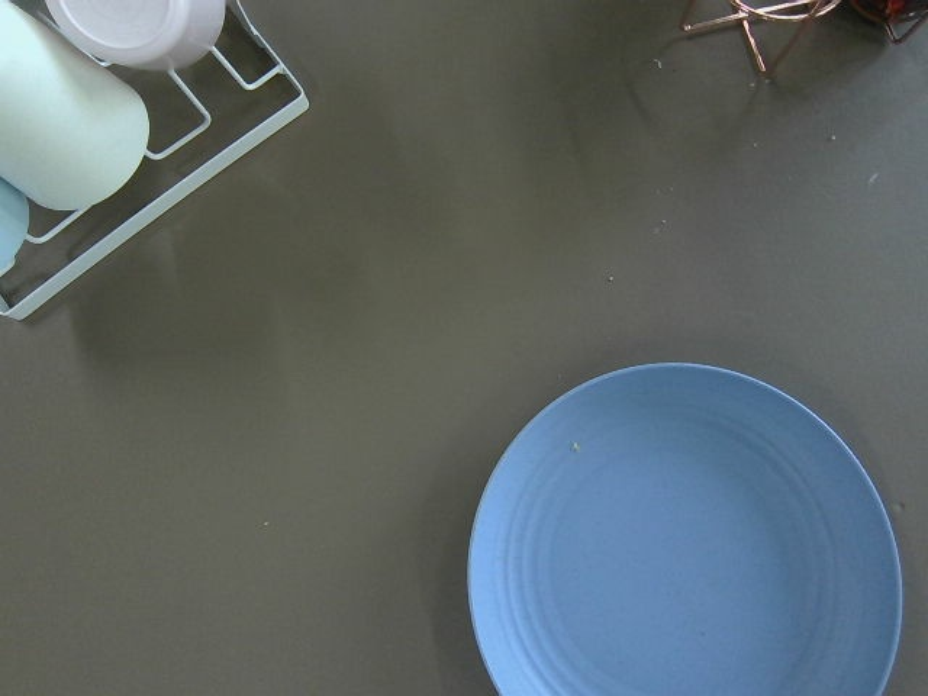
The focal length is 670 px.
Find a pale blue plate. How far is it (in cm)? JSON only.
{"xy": [682, 537], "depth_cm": 37.9}
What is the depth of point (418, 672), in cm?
37.3
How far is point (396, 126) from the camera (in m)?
0.429
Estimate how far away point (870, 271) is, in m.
0.403
